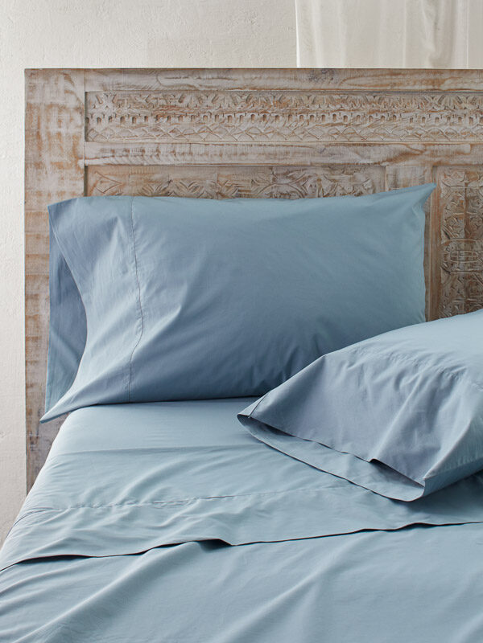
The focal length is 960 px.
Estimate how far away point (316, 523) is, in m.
1.331
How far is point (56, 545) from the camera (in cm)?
127.2
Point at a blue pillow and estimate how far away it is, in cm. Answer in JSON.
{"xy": [230, 290], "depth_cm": 188.0}
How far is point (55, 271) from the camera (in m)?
2.153
